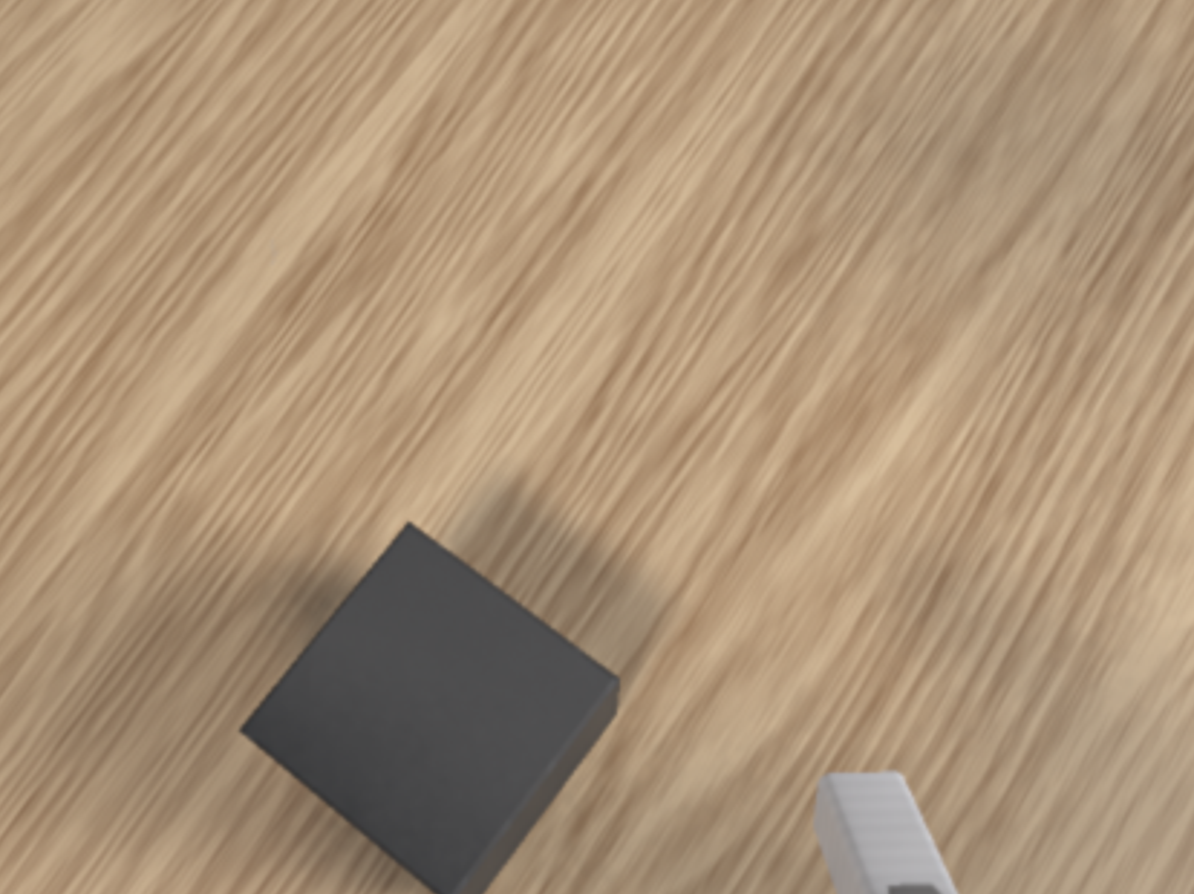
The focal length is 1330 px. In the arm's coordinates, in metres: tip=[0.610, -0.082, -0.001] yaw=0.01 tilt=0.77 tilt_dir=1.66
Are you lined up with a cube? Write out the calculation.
Cube: at (436, 716)
Spot straight below the gripper: (441, 834)
Error right in the image ≈ -0.001 m
Error up in the image ≈ 0.017 m
Image right, in the arm's axes = (cos(yaw), sin(yaw)) = (cos(0.01), sin(0.01)) = (1.000, 0.010)
Image up, in the arm's axes = (-sin(yaw), cos(yaw)) = (-0.010, 1.000)
Move = error right × image right + error up × image up = -0.001 × (1.000, 0.010) + 0.017 × (-0.010, 1.000) = (-0.001, 0.017) m
New position = tip + move = (0.610, -0.082) + (-0.001, 0.017) = (0.609, -0.065) m
Distance to move = √((-0.001)² + 0.017²) = 0.017 m
Lined up (within 0.02 m)? 0.017 < 0.02, so yes
